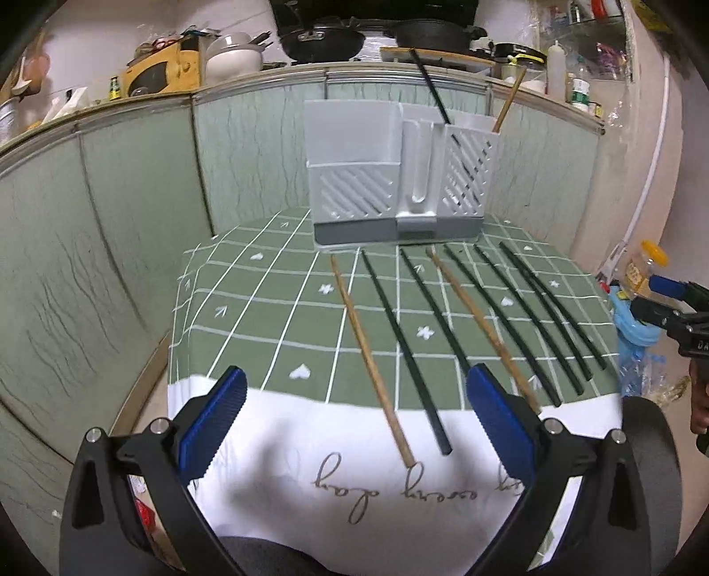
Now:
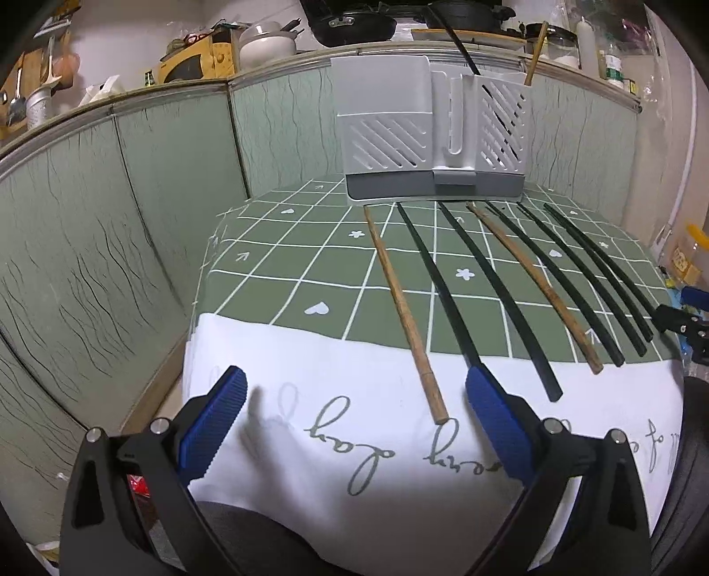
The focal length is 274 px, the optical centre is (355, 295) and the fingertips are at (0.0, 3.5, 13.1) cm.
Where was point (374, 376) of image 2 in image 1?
[356, 433]
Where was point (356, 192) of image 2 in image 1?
[322, 239]
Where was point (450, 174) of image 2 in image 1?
[412, 221]
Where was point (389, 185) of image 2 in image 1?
[354, 232]
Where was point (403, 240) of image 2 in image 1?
[369, 296]
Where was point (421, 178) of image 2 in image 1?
[384, 226]
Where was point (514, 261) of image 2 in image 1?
[468, 315]
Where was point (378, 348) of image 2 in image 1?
[356, 409]
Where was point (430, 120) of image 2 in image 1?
[397, 170]
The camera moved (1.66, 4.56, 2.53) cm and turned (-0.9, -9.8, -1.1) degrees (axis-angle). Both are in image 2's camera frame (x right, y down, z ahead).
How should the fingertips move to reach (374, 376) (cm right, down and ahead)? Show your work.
Match in image 1: (356, 433)
Lens distortion: too large to triangulate
Estimated depth ≈ 13.3 cm
Right of the camera ≈ 1.0 cm
Down from the camera ≈ 4.1 cm
From the fingertips = (right, down, depth) - fingertips = (1.0, 4.1, 13.3) - (0.0, 3.5, 13.1) = (1.0, 0.6, 0.2) cm
Would the fingertips close on that exact spot? yes
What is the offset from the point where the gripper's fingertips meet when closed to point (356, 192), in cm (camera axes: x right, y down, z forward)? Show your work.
Match in image 1: (322, 239)
Lens distortion: too large to triangulate
Estimated depth ≈ 29.9 cm
Right of the camera ≈ 0.1 cm
Down from the camera ≈ -11.9 cm
From the fingertips = (right, down, depth) - fingertips = (0.1, -11.9, 29.9) - (0.0, 3.5, 13.1) = (0.1, -15.4, 16.8) cm
Would the fingertips close on that exact spot? no
